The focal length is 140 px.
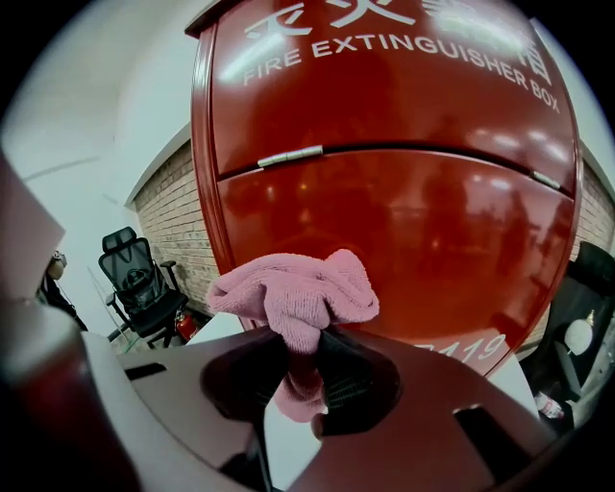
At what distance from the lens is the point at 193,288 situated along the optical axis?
1112 mm

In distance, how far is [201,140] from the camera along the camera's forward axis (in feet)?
0.259

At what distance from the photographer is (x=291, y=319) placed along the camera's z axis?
0.074m

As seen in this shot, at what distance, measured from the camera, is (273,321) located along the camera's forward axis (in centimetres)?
7.6

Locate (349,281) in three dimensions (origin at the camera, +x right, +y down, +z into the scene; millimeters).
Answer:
(25, 16, 78)

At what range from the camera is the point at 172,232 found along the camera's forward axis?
90.5cm

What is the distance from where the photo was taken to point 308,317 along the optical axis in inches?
2.82

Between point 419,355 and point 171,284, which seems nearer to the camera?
point 419,355

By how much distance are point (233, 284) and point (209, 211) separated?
0.061 meters

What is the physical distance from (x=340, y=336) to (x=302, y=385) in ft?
0.198

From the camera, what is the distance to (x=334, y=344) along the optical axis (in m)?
0.070

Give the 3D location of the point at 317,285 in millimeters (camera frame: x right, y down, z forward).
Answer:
(6, 17, 73)

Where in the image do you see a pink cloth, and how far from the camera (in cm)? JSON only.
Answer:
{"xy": [300, 294], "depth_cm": 7.1}

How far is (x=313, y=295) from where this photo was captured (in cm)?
7.1

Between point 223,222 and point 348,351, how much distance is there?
0.114 metres

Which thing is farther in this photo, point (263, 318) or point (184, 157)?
point (184, 157)

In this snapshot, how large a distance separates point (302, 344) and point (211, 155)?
13.9 cm
